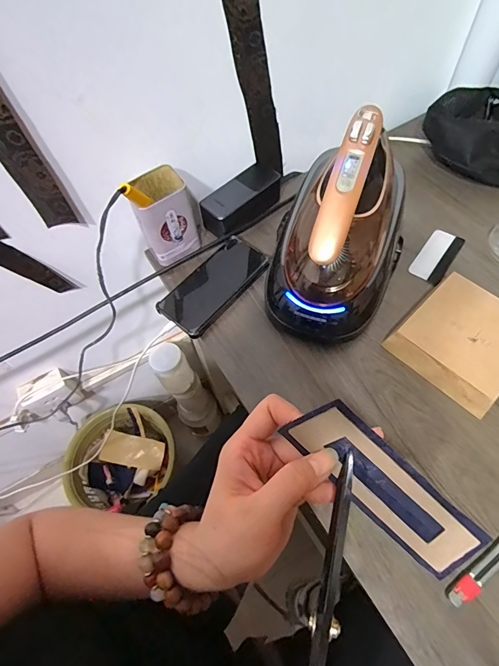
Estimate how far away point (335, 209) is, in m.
0.384
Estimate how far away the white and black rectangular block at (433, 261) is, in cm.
54.7
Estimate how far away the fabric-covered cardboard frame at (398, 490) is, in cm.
24.0
